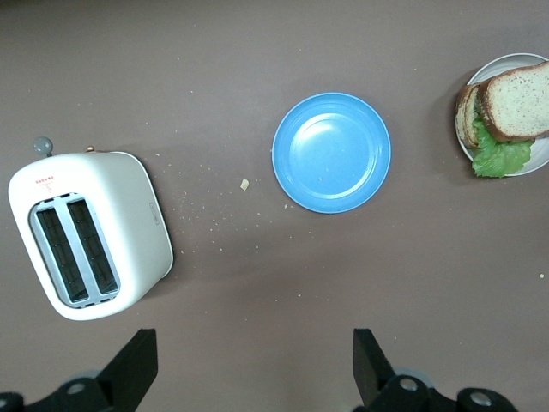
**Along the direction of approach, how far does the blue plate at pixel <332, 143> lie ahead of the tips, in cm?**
About 41.5 centimeters

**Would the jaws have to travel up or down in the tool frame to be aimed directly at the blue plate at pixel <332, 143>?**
Up

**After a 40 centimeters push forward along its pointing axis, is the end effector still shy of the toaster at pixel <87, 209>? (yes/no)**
No

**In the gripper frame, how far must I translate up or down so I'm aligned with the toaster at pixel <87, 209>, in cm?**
Up by 3.6 centimeters

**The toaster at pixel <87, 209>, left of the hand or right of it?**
Left

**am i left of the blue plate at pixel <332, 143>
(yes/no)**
Yes

